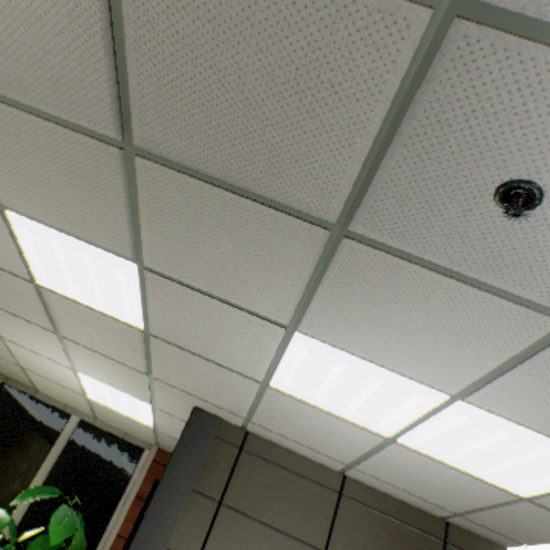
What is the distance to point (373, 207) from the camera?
1.93m

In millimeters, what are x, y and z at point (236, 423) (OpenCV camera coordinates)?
(-390, 1430, 4846)

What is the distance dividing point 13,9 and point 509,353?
2.56m

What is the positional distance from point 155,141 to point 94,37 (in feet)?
1.55

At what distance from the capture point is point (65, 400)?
7078mm

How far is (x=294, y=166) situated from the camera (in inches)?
74.4

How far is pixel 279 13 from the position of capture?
4.65 feet

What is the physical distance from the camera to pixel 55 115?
2.12m

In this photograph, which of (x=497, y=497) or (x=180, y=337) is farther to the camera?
(x=497, y=497)

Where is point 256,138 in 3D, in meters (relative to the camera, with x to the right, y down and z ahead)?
(-0.07, -0.52, 1.84)

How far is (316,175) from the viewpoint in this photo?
1.89 metres

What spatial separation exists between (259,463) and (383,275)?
10.3 feet

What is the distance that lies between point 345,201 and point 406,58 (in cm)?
66

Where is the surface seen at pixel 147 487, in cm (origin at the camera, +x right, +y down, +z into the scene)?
(-179, 294, 690)

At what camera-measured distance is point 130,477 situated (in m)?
7.08

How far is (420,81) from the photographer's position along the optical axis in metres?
1.47

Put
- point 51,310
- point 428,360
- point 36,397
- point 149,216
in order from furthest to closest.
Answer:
1. point 36,397
2. point 51,310
3. point 428,360
4. point 149,216

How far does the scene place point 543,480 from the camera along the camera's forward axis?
337cm

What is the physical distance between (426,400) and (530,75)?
215 cm

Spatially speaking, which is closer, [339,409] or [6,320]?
[339,409]

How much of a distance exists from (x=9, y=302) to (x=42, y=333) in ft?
1.74

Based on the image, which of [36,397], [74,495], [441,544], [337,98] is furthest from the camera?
[36,397]

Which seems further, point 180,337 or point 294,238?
point 180,337
